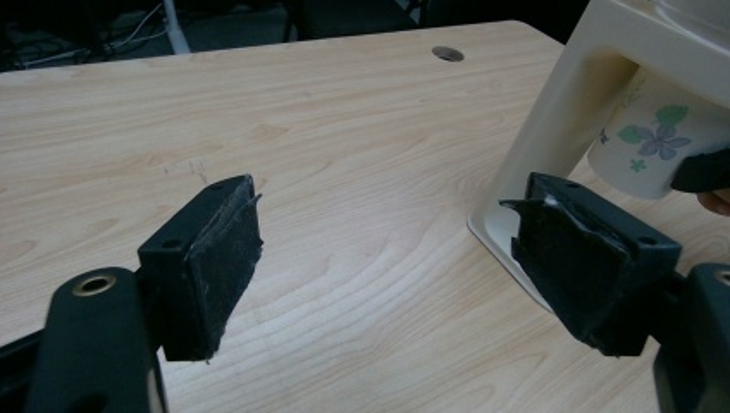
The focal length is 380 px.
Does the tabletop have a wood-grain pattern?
Yes, it does.
Which is further off, the point at x=570, y=104 or the spot at x=551, y=55? Answer in a sentence.
The more distant is the spot at x=551, y=55.
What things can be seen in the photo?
Table, cream-coloured stand, paper cup, gripper jaws
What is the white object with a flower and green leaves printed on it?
It is a cup with a floral print.
How far does the flowered cup at x=648, y=141 lie from the point of view of this shot? Use centimetres. Tell me briefly.
20.4cm from the camera.
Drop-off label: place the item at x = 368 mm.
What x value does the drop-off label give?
368 mm
Compare the depth of the spot at x=605, y=305 and the spot at x=675, y=152; which is closer to the camera? Answer in a sentence.
That's the spot at x=605, y=305.
At what distance from the camera does the spot at x=505, y=112 appear? Use centimetres. Tell me briefly.
Estimated at 46.9cm.
